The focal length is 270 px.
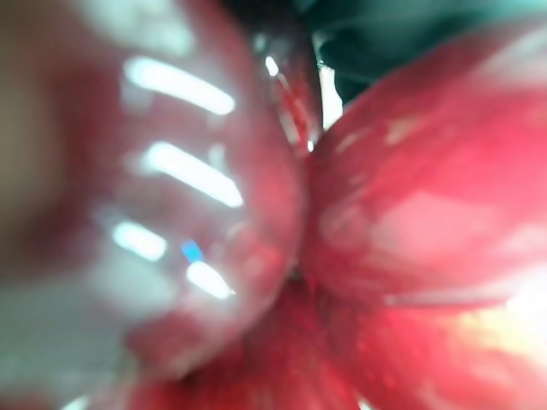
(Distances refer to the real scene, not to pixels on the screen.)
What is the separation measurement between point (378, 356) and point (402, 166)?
1.48 inches

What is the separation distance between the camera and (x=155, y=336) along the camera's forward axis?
2.56 inches

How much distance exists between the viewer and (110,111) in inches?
2.17

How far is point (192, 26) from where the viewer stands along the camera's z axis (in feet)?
0.173

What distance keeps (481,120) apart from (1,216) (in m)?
0.088

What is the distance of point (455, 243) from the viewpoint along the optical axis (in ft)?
0.155

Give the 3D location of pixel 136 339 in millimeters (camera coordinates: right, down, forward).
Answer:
(-34, 28, 63)

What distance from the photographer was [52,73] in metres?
0.049

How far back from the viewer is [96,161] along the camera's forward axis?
5.5 cm

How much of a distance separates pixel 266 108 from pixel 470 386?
0.073 m

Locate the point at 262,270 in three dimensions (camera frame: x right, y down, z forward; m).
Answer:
(-0.004, 0.012, 0.062)

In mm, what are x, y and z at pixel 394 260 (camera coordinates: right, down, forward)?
(23, 8, 53)

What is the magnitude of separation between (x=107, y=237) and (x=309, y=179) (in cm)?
4.6

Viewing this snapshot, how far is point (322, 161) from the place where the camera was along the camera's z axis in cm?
6.5

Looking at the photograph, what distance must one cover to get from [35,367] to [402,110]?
0.091 meters

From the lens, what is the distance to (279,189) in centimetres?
6.2

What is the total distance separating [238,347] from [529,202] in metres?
0.063

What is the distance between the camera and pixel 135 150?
1.90 inches
